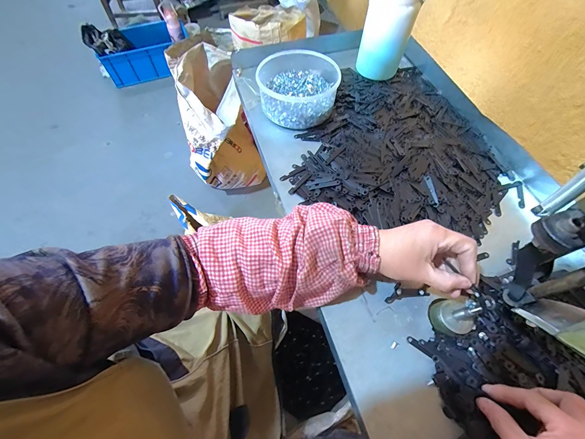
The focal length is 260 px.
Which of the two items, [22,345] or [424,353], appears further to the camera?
[424,353]

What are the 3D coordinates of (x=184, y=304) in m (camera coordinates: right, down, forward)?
(-0.119, 0.094, 0.290)

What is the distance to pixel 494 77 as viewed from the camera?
116.1cm

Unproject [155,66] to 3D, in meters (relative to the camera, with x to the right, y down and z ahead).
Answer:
(-1.048, -1.167, 2.022)

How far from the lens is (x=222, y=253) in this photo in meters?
0.313

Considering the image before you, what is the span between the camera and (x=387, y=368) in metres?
0.311

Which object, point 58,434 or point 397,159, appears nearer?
point 58,434

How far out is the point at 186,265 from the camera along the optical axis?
28.9 cm

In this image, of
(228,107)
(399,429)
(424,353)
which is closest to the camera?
(399,429)

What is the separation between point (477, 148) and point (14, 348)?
2.039 ft

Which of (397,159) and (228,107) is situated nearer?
(397,159)

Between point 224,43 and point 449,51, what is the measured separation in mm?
1206

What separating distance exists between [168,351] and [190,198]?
47.18 inches

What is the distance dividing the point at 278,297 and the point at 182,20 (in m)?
2.496

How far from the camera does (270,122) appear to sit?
49.8 cm

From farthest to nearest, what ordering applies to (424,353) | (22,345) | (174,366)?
(174,366), (424,353), (22,345)

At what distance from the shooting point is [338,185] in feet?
1.360

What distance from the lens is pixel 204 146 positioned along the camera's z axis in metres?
1.059

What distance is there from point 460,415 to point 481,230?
0.818 ft

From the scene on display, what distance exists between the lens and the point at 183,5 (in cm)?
210.1

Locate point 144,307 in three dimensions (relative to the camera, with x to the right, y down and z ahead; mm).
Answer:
(-139, 83, 250)

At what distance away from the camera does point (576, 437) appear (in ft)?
0.690

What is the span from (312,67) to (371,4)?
0.155 metres
